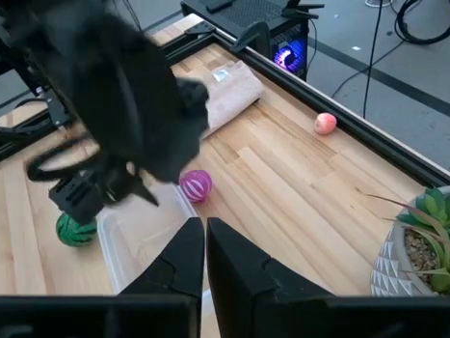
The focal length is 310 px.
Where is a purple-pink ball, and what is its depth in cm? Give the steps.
Pixel: (196, 182)
Endpoints: (190, 171), (204, 199)
Apparent span = sqrt((204 - 190)**2 + (199 - 171)**2) = 31 px
Actual span ~ 4.8 cm
Depth = focal length * actual span / apparent span = 310 * 4.8 / 31 = 48.0 cm
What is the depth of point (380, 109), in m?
1.607
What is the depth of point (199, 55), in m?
0.747
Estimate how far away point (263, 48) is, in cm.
70.2
